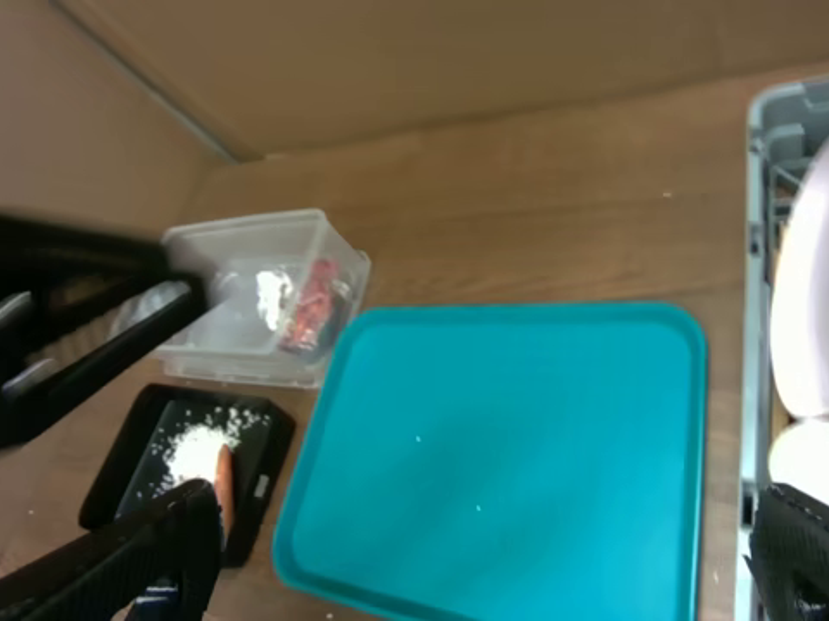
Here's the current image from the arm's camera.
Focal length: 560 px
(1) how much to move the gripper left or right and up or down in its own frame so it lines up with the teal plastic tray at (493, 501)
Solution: Right 0.2 inches; down 11.7 inches
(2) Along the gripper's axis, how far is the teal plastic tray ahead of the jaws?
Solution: Approximately 12.4 inches
